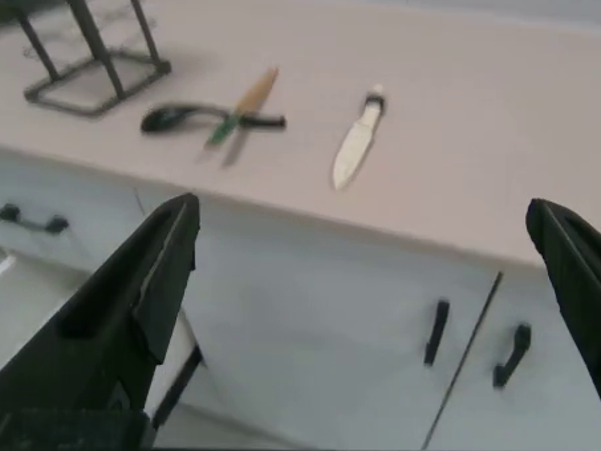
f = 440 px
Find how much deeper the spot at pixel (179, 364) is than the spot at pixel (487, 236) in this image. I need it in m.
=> 0.354
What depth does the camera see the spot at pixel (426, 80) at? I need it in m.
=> 0.640
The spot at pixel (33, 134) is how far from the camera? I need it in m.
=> 0.513
